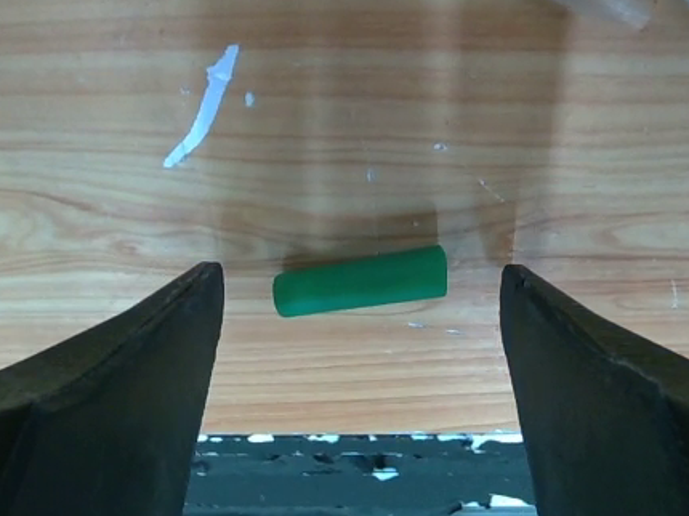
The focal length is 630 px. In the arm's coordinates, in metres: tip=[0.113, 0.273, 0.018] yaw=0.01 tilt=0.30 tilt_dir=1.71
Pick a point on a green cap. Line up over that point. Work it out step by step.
Green cap: pixel (358, 281)
Where the gripper would land: (338, 276)
Error right in the image ≈ 0.004 m
Error up in the image ≈ -0.001 m
Image right, in the arm's axes = (cos(yaw), sin(yaw)) = (cos(0.01), sin(0.01)) = (1.000, 0.010)
Image up, in the arm's axes = (-sin(yaw), cos(yaw)) = (-0.010, 1.000)
Move = error right × image right + error up × image up = 0.004 × (1.000, 0.010) + (-0.001) × (-0.010, 1.000) = (0.004, -0.001) m
Goal = tip + move = (0.113, 0.273) + (0.004, -0.001) = (0.117, 0.272) m
Distance to move = √(0.004² + (-0.001)²) = 0.004 m
Lined up already (within 0.02 m)? 0.004 < 0.02, so yes
